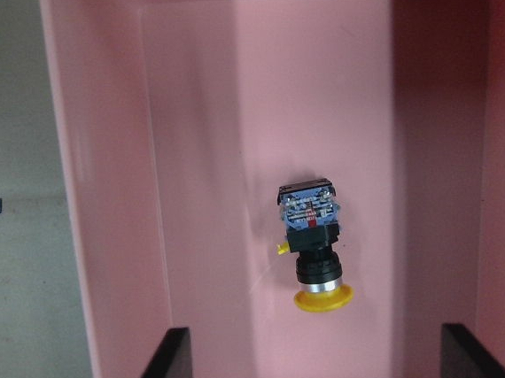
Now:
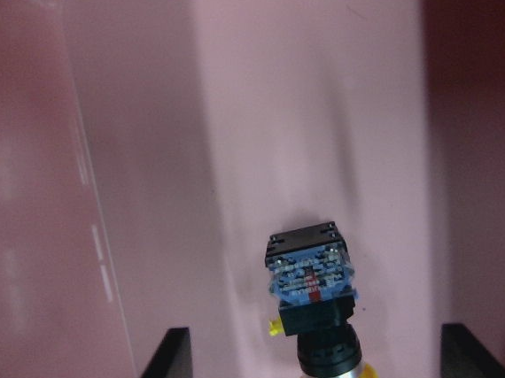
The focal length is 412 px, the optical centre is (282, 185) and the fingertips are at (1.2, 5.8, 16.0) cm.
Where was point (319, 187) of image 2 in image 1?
[316, 153]
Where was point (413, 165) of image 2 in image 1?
[382, 141]
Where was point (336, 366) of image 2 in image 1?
[324, 275]
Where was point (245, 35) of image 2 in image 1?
[271, 43]
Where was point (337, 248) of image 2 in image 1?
[329, 191]
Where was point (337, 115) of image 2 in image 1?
[331, 102]
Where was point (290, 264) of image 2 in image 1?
[296, 200]
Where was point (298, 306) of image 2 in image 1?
[300, 230]
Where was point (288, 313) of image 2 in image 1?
[292, 236]
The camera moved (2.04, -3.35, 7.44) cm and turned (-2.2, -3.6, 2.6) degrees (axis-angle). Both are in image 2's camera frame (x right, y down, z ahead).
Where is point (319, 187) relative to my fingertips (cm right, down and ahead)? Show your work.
Match in image 1: (316, 153)
Lens distortion: small
Corrected for the turn = (316, 153) rotated by (2.2, 3.6, -2.6) degrees = (341, 135)
Shift in y = 135 - 187 = -52 px
Pixels from centre = 135 - 185 = -50 px
Depth = (focal length * move down - pixels from centre * move ahead) / shift = (412 * (-3.35) - (-50) * 7.44) / (-52) = (-1380.2 - (-372)) / (-52) = -1008.2 / (-52) = 19.4 cm
Right of the camera = (x - centre x) * depth / focal length = (319 - 282) * 19.4 / 412 = 1.7 cm
Down from the camera = (y - centre y) * depth / focal length = (187 - 185) * 19.4 / 412 = 0.1 cm
From the fingertips = (right, down, depth) - fingertips = (1.7, 0.1, 19.4) - (1.2, 5.8, 16.0) = (0.5, -5.7, 3.4) cm
Between the fingers? no
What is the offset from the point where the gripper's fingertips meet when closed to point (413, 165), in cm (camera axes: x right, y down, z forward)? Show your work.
Match in image 1: (382, 141)
Lens distortion: small
Corrected for the turn = (382, 141) rotated by (2.2, 3.6, -2.6) degrees = (408, 119)
Shift in y = 119 - 165 = -46 px
Pixels from centre = 119 - 185 = -66 px
Depth = (focal length * move down - pixels from centre * move ahead) / shift = (412 * (-3.35) - (-66) * 7.44) / (-46) = (-1380.2 - (-491.04)) / (-46) = -889.16 / (-46) = 19.3 cm
Right of the camera = (x - centre x) * depth / focal length = (413 - 282) * 19.3 / 412 = 6.1 cm
Down from the camera = (y - centre y) * depth / focal length = (165 - 185) * 19.3 / 412 = -0.9 cm
From the fingertips = (right, down, depth) - fingertips = (6.1, -0.9, 19.3) - (1.2, 5.8, 16.0) = (4.9, -6.7, 3.3) cm
Between the fingers? no
